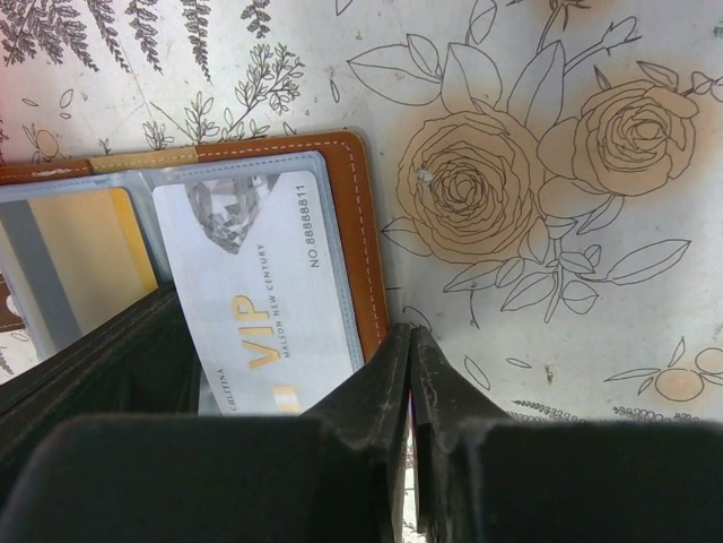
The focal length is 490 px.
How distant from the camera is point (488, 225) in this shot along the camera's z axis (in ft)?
0.42

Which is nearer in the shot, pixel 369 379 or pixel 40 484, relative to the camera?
pixel 40 484

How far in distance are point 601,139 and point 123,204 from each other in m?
0.14

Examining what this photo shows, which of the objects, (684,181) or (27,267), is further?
(27,267)

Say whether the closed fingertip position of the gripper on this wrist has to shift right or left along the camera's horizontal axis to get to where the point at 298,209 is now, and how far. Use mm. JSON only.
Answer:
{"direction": "left", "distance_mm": 32}

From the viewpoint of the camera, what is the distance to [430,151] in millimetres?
127

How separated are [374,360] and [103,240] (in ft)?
0.37

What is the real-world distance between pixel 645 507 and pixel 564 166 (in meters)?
0.10

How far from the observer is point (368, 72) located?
12.7 cm

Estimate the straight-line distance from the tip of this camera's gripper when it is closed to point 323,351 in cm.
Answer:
2.8

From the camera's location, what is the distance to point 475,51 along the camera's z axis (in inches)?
4.49

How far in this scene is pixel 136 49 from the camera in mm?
155

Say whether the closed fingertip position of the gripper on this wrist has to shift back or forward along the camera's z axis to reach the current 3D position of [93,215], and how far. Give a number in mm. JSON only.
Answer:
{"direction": "forward", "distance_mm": 22}

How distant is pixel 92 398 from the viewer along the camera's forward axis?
0.484 feet

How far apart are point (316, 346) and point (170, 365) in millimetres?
51

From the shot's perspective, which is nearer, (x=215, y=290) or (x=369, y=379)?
(x=369, y=379)

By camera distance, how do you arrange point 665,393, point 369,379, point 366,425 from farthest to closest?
1. point 665,393
2. point 369,379
3. point 366,425

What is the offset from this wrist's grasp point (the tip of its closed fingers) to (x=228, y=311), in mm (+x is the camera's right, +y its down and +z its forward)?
(-57, -7, 12)

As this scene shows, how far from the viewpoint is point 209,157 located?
151mm

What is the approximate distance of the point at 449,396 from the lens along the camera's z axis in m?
0.09

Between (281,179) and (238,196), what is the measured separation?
1.5 centimetres

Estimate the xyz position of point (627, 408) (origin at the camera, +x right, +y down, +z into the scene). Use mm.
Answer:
(75, 39, 130)

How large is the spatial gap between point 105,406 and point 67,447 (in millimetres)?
133

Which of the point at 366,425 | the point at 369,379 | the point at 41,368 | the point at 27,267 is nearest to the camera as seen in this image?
the point at 366,425

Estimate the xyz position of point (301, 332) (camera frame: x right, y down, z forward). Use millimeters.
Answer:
(-18, 19, 155)

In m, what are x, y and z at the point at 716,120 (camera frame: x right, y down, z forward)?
(0.077, -0.033, 0.098)

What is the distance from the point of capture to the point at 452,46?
0.12 m
